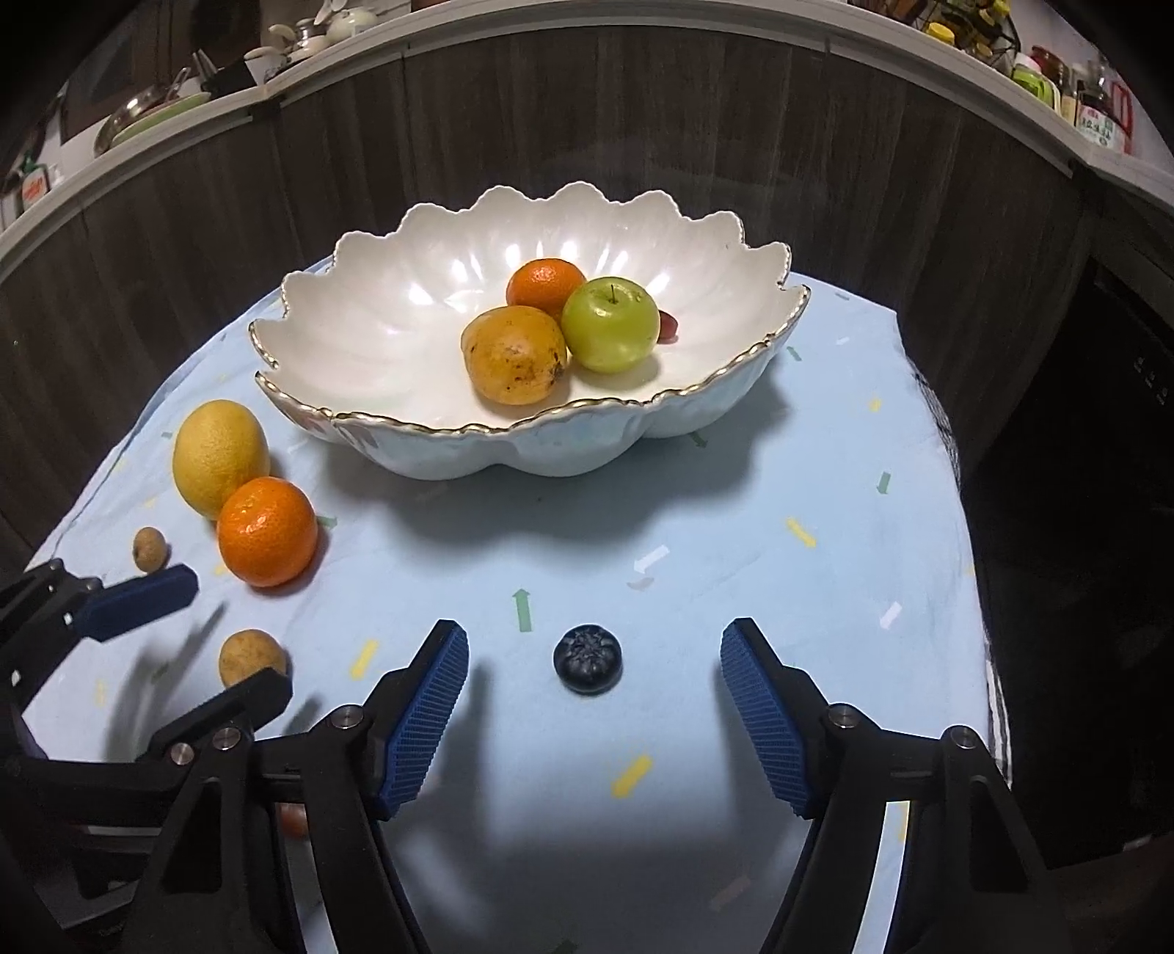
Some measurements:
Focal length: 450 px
Query: From the green apple @ (609, 323) to the blueberry @ (588, 664): what is the 3D move in camera-relative left/right, up/down and forward/back? Roughly is fine.
Result: left by 0 inches, down by 5 inches and back by 3 inches
Query: Imagine someone sliding the green apple over to the white scalloped bowl @ (365, 359). Right or left, in the image?
Result: left
Query: To get to the white scalloped bowl @ (365, 359), does the blueberry need to travel up or down in the frame?
Result: up
Query: which direction in depth does the white scalloped bowl @ (365, 359) travel to get to the blueberry: farther from the camera or closer to it?
Result: closer
Query: Considering only width, is the blueberry too wide to pass between fingers opened to 2 inches? Reply YES or NO.
Result: NO
